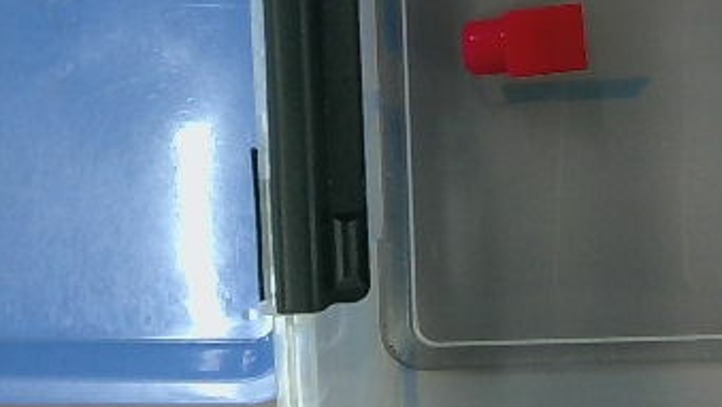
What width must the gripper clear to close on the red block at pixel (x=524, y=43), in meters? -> around 0.031 m
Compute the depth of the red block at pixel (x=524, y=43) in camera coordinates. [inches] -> around 18.2 in
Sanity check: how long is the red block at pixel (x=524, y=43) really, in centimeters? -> around 5.8 cm
